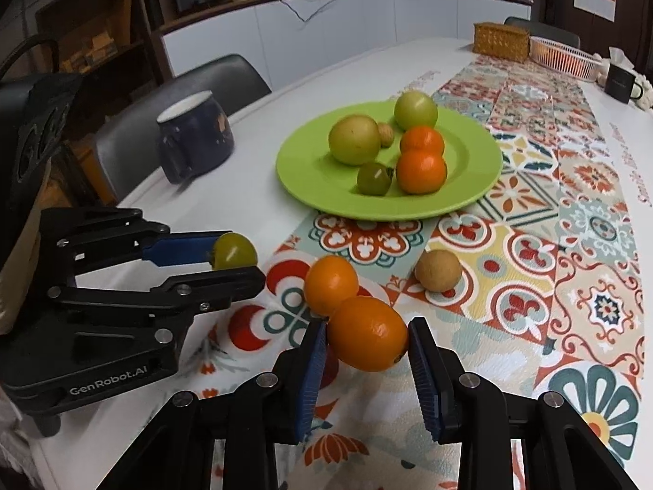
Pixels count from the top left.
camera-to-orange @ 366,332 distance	10.6 cm
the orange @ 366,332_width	3.2 cm
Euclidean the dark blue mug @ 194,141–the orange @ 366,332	29.9 cm
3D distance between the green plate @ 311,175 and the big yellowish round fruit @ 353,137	5.1 cm
